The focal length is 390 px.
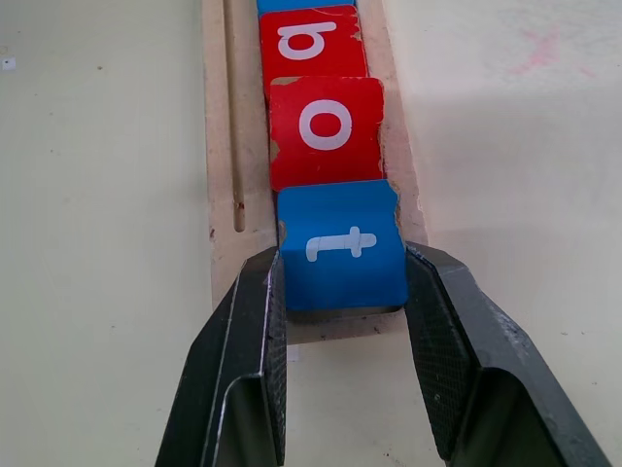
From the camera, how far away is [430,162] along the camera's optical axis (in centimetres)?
11.0

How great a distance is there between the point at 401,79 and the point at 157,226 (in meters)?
0.085

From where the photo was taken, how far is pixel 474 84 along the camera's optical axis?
0.385ft

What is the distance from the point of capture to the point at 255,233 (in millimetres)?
107

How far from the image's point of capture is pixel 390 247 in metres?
0.092

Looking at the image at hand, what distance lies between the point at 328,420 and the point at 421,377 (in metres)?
0.023

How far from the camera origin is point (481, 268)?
0.103 m

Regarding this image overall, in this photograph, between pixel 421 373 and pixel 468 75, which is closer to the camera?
pixel 421 373

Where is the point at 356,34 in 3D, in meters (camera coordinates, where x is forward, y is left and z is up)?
(0.117, -0.015, 0.061)

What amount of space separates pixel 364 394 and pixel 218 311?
0.043m

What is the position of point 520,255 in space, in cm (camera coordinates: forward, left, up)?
(10.4, -5.8, -0.6)

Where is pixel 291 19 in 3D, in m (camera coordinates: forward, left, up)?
(0.119, 0.005, 0.067)

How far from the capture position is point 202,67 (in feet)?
0.401

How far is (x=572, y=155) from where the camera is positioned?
0.112 metres

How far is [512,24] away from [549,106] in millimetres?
31

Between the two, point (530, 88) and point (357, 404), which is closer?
point (357, 404)

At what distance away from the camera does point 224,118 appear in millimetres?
113

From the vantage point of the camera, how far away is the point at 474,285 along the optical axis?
71mm

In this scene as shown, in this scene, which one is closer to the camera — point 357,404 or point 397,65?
point 357,404

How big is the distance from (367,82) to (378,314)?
6.4cm

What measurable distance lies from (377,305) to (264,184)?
45mm
